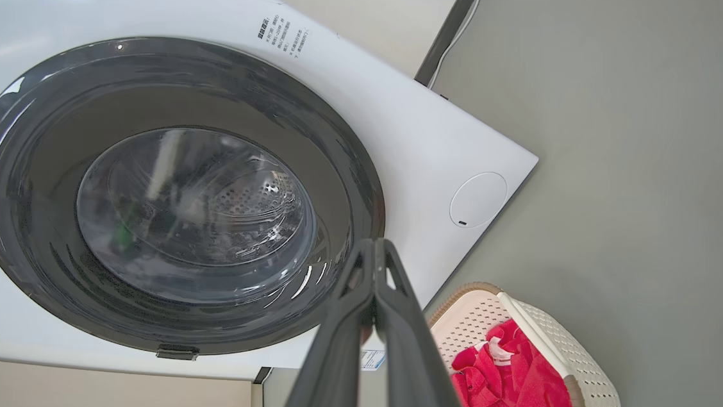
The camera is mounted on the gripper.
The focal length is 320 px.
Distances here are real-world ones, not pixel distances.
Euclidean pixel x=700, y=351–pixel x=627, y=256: 111mm
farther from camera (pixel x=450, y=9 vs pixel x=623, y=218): pixel x=450, y=9
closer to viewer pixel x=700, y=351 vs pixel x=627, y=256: pixel x=700, y=351
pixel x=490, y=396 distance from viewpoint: 413mm
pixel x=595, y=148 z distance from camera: 413mm
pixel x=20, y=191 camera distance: 335mm
